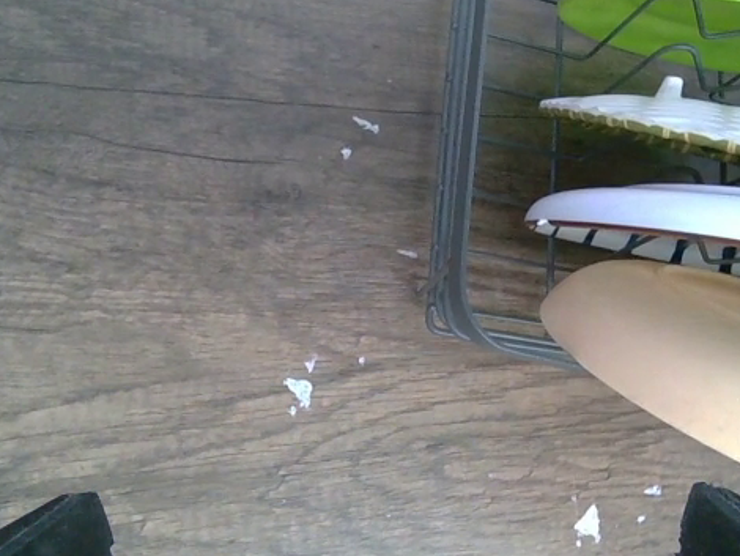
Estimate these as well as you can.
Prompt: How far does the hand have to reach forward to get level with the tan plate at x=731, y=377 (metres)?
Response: around 0.074 metres

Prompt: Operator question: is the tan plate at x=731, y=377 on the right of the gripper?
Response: yep

